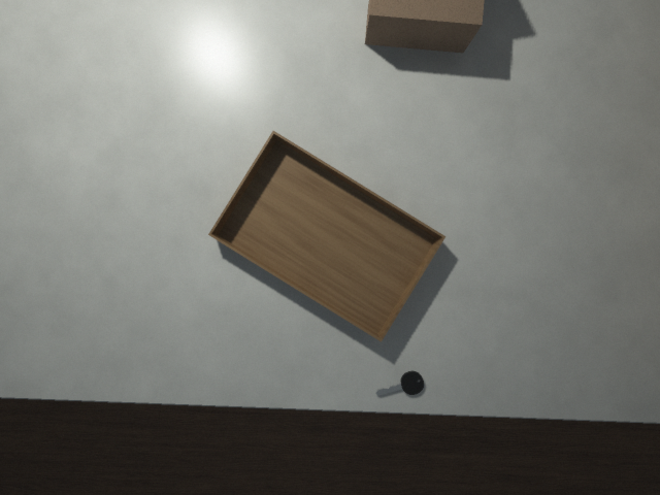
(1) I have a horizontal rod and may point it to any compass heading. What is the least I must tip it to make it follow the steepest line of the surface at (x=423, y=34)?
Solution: 90 degrees.
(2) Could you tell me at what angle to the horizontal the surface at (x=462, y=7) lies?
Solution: 0 degrees.
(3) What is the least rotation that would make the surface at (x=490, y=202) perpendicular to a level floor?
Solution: 90 degrees.
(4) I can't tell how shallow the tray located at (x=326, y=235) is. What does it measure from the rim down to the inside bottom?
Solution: 2 cm.
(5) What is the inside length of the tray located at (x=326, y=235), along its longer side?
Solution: 21 cm.
